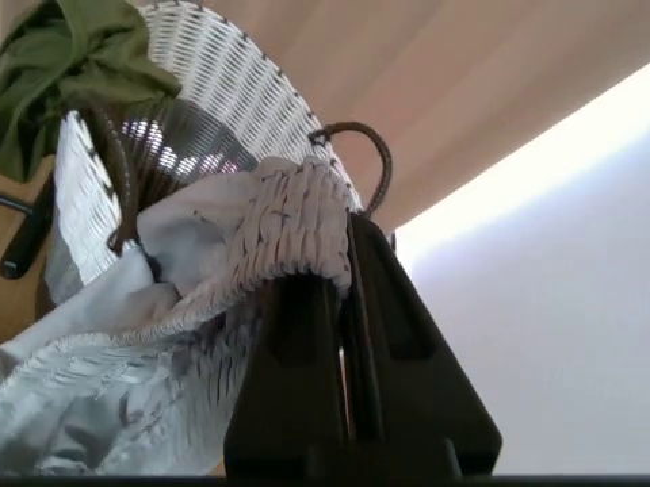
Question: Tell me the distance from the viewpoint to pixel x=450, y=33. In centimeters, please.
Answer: 84.9

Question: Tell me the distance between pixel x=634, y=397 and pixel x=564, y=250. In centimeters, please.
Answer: 25.7

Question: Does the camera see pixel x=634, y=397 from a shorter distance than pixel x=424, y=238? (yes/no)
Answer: yes

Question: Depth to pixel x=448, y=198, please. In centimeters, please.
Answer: 106.5

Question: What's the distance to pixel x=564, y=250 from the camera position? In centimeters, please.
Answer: 80.7

